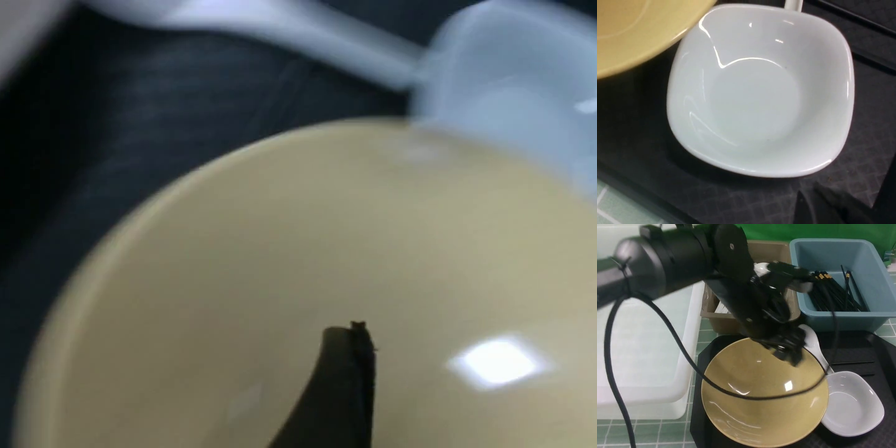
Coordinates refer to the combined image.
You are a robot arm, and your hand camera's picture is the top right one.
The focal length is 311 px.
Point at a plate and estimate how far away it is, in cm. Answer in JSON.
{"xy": [760, 89], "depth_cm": 24.1}
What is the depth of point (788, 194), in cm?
22.3
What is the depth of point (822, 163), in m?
0.20
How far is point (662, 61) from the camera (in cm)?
25.9
